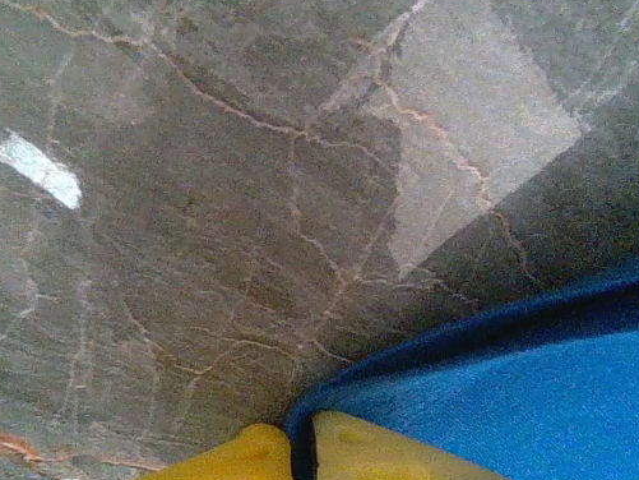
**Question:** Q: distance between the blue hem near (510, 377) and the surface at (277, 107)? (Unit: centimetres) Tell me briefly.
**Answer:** Somewhere around 5.9 cm.

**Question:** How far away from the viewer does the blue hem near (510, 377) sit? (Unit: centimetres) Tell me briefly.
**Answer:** The camera is 8.5 cm from the blue hem near (510, 377).

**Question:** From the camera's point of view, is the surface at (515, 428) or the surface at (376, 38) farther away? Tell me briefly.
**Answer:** It would be the surface at (515, 428).

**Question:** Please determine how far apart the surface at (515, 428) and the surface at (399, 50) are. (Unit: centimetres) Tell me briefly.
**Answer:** About 7.0 cm, straight-line.

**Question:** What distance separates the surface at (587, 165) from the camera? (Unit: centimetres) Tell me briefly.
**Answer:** Somewhere near 7.2 cm.

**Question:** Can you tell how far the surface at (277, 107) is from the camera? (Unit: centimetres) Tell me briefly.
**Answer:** Looks like 6.3 cm.

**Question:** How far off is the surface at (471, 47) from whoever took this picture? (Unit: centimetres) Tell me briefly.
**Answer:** The camera is 6.3 cm from the surface at (471, 47).

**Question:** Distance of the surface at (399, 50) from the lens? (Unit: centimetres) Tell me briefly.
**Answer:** It's about 6.2 cm away.

